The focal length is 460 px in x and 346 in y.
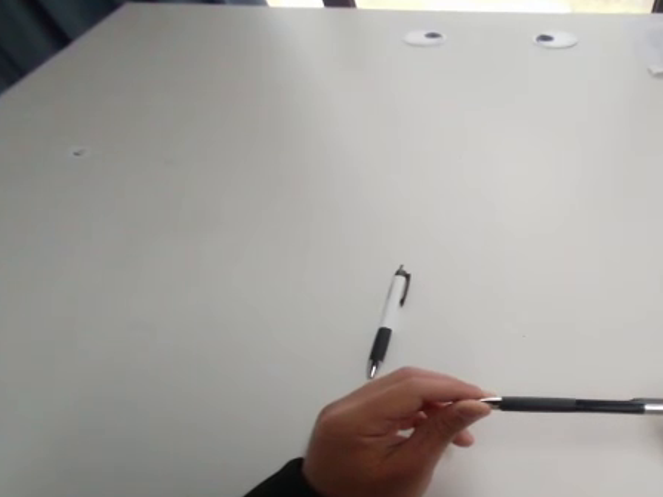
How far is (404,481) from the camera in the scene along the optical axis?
205 millimetres

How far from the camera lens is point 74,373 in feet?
1.53

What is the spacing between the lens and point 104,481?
1.335 ft

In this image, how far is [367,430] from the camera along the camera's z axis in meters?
0.21

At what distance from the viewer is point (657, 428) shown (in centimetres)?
23.6

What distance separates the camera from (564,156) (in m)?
0.54
